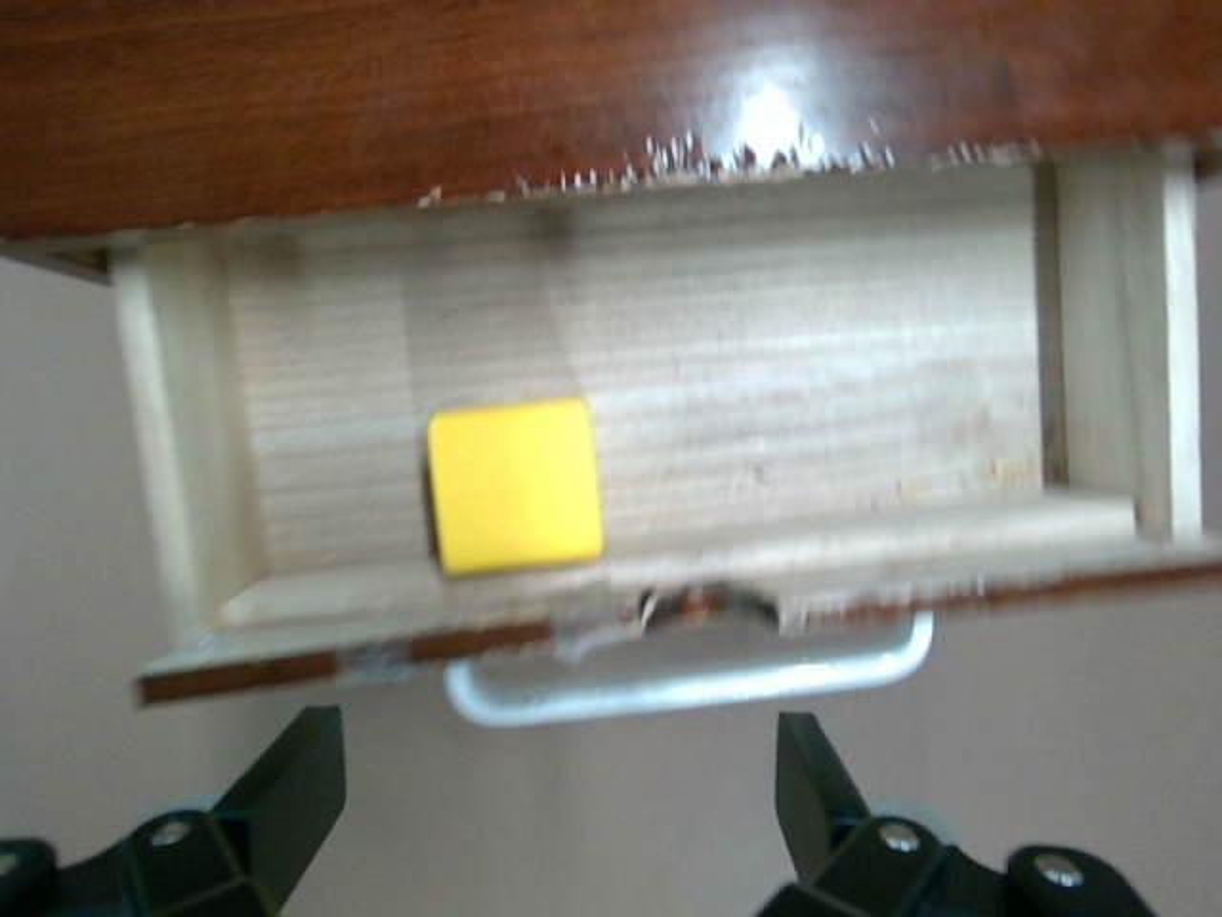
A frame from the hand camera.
### Can I get the width of the yellow block? Use centimeters.
About 5.0 centimeters.

### Which is farther from the spot the photo was taken from, the drawer or the yellow block?
The drawer.

